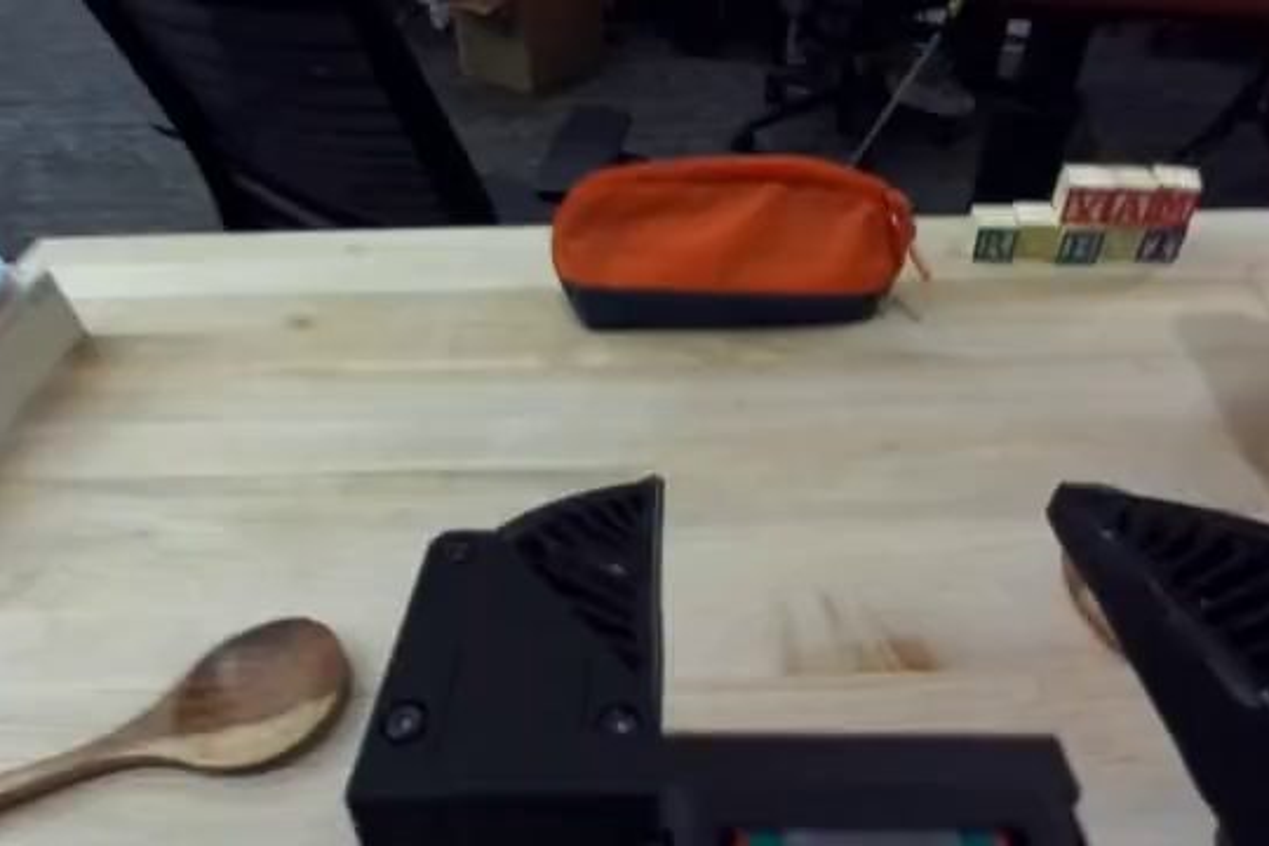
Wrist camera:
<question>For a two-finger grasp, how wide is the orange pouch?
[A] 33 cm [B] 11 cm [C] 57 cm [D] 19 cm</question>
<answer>B</answer>
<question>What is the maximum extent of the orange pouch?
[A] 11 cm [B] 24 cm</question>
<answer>B</answer>
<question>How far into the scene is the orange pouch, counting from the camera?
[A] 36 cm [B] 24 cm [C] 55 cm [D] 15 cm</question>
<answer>C</answer>
